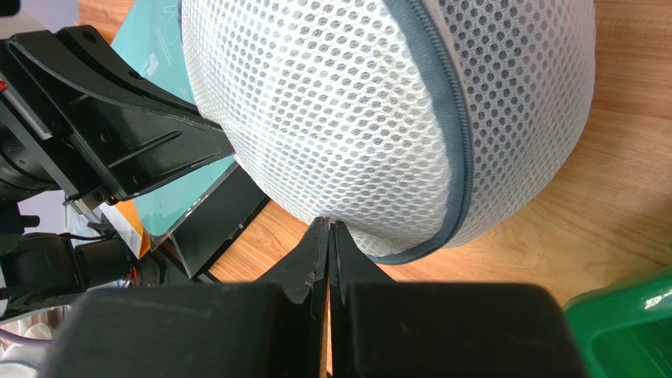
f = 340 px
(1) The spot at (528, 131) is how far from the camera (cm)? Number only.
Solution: 10.4
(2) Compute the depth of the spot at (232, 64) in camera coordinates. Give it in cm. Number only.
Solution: 12.0
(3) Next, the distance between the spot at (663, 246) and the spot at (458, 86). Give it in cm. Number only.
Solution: 14.5
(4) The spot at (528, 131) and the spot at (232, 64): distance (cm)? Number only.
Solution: 10.1
